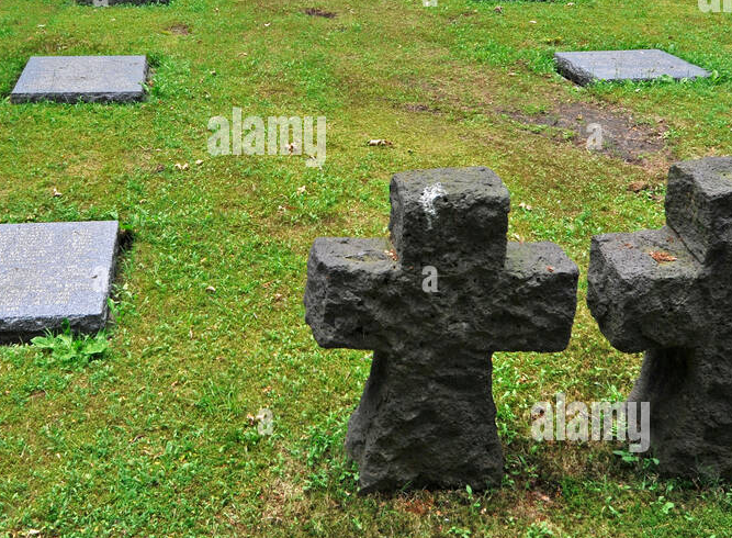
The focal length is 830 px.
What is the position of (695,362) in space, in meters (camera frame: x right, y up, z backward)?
(0.87, -0.24, -2.38)

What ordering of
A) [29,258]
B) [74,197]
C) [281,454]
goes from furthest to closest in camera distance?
[74,197] > [29,258] > [281,454]

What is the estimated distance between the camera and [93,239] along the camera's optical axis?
3336mm

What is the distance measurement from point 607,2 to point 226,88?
365 cm

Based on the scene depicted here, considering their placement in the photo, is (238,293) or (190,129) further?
(190,129)

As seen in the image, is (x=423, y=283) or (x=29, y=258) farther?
(x=29, y=258)

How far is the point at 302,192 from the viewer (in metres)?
3.97

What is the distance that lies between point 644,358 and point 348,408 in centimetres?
93

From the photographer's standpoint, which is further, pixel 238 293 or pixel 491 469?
pixel 238 293

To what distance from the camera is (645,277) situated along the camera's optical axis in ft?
7.07

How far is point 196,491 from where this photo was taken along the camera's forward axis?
240cm

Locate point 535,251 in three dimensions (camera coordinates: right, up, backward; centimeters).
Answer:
(44, 5, -227)

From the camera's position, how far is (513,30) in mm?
6302

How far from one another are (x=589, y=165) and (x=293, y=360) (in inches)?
86.7

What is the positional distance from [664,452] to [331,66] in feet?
12.1

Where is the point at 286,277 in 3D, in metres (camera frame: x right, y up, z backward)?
(-0.33, -0.03, -3.37)

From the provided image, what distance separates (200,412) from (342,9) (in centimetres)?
476

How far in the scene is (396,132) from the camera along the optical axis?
4.65 meters

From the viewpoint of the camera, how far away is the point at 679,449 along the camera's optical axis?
251 centimetres

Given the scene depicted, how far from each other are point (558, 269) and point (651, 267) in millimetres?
227

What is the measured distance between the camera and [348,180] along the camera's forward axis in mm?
4097

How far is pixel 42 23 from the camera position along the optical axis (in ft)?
19.7

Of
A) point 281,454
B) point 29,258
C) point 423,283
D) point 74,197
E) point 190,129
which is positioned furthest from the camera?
point 190,129
